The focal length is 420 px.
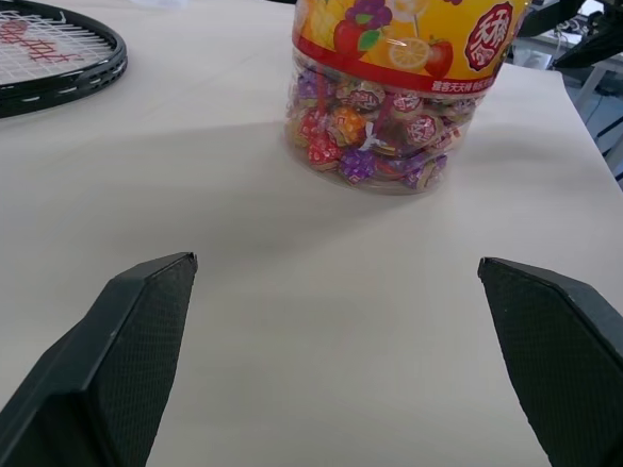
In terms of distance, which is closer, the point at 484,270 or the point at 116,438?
the point at 116,438

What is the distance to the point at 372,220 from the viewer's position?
0.877ft

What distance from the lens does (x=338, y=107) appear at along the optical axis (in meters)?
0.27

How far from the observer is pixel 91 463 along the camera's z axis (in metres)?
0.06

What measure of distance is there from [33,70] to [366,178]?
269 mm

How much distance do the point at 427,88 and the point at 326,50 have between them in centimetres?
6.5

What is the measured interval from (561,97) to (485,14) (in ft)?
1.44

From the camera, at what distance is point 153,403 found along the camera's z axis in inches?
2.90

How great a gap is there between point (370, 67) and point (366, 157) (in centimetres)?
5.7

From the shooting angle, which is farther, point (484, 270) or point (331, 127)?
point (331, 127)

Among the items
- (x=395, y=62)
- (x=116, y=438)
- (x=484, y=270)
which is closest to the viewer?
(x=116, y=438)

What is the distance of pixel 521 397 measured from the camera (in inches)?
3.21

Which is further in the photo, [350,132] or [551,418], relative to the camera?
[350,132]

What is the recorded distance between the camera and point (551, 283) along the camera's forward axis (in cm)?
7.6

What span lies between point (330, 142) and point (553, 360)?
22.7 centimetres

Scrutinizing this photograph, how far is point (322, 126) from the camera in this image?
0.28m

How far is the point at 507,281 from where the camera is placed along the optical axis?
90mm

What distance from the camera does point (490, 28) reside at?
8.89 inches

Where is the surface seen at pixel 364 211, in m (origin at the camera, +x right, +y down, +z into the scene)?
(0.035, -0.015, 0.275)

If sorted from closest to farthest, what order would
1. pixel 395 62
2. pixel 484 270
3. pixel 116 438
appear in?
1. pixel 116 438
2. pixel 484 270
3. pixel 395 62

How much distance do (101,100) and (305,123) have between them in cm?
16.0

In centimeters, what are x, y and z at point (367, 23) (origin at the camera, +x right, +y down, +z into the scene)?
(3.1, -11.6, 23.3)

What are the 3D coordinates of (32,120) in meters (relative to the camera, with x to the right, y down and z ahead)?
(-0.188, -0.076, 0.280)
